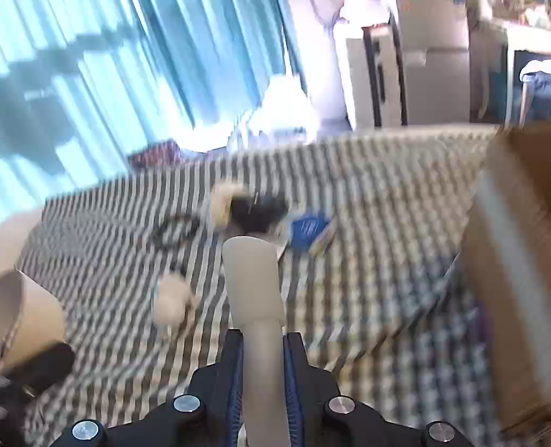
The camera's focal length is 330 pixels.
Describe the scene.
A black gripper with a long whitish object between its fingers is over a dark-and-light checked cloth. A few small items lie on the cloth, including a dark ring and something blue, with a brown cardboard-like object at the right edge. Blue-green curtains and pale furniture or appliances are in the blurry background.

how far away is the point at 526,282 from the blue packet at 309,228
No need to be exact.
25 cm

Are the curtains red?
No, they are blue-green.

